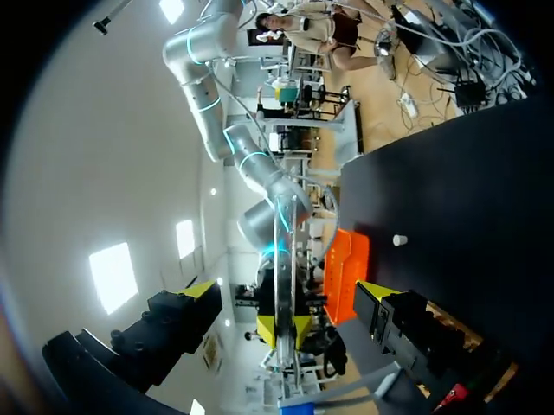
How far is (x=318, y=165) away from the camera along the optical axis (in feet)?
12.886

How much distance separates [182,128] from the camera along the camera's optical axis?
2597 millimetres

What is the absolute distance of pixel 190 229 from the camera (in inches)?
123.22

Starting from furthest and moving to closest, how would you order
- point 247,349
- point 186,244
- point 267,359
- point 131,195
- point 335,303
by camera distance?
point 247,349, point 186,244, point 267,359, point 131,195, point 335,303

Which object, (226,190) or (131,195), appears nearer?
(131,195)

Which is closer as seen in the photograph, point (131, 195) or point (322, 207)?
point (131, 195)

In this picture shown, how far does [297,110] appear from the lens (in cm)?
224.5

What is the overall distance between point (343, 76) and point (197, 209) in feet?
12.203

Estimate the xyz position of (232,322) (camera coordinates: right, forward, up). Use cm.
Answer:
(-171.3, 496.7, -339.0)

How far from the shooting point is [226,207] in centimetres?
501.9

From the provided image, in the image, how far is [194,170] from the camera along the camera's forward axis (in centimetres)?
334.8

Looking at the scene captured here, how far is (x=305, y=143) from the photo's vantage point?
4621 millimetres

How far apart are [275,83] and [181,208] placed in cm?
327.5

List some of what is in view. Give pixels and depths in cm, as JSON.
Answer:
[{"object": "small white stopper", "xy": [398, 241], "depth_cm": 31.4}, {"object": "orange tray", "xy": [346, 272], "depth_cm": 46.3}]

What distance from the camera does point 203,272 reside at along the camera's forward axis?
12.015 ft

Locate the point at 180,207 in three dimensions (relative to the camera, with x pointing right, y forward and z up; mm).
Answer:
(-1828, 2804, 163)

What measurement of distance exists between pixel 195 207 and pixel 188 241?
0.776m

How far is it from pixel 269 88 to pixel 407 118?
490.5 centimetres
